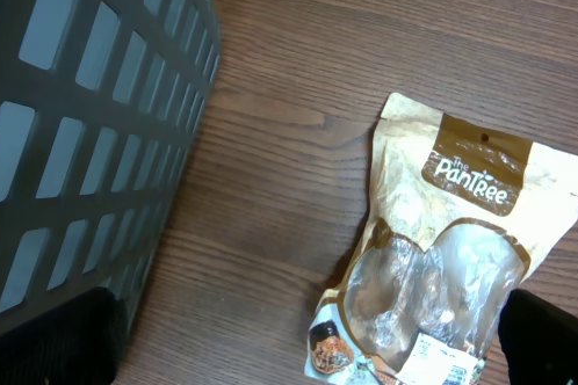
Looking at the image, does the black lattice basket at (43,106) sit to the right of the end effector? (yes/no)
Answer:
No.
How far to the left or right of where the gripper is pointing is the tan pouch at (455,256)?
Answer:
Right: 11.2 centimeters.
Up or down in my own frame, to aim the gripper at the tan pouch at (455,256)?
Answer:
Down.
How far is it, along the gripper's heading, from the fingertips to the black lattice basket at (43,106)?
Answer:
4.3 centimeters.
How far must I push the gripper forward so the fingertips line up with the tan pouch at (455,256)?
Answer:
14.8 centimeters.
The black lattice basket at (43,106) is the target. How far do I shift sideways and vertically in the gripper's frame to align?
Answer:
Left: 7.9 centimeters, up: 4.1 centimeters.
